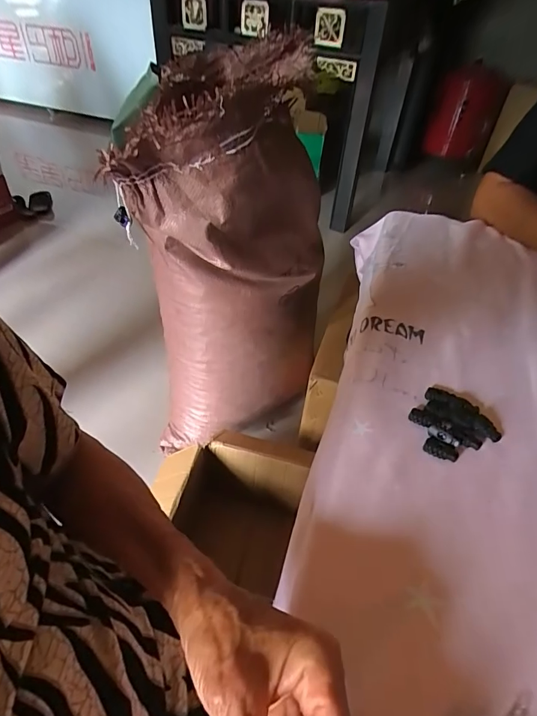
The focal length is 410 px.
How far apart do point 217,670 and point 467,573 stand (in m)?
0.192

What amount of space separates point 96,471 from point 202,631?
0.186 meters

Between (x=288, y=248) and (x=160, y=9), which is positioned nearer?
(x=288, y=248)

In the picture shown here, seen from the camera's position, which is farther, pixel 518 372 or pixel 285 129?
pixel 285 129

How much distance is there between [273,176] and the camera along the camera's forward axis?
575mm

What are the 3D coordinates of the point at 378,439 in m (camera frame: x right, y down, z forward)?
(0.099, 0.074, 0.366)

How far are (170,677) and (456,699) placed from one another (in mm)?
215

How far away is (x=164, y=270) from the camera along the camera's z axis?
0.653 metres

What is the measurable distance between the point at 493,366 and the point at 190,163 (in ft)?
1.375

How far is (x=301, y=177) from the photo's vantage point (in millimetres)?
614

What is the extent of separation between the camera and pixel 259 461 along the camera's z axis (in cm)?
76.5

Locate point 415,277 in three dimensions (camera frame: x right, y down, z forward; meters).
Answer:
(0.209, -0.115, 0.578)

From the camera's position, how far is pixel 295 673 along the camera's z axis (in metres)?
0.196

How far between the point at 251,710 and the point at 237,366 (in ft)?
2.082

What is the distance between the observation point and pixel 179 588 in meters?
0.242

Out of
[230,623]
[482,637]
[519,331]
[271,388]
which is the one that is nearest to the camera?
[230,623]

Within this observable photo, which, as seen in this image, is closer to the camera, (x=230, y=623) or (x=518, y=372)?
(x=230, y=623)

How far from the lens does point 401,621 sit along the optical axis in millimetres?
269

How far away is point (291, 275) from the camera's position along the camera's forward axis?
2.386ft

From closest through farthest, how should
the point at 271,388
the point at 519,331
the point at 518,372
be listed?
the point at 518,372
the point at 519,331
the point at 271,388

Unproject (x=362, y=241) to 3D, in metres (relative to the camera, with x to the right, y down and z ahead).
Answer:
(0.185, -0.230, 0.798)

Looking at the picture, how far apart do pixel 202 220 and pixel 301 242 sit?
0.690 feet

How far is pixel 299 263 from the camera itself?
71.8cm
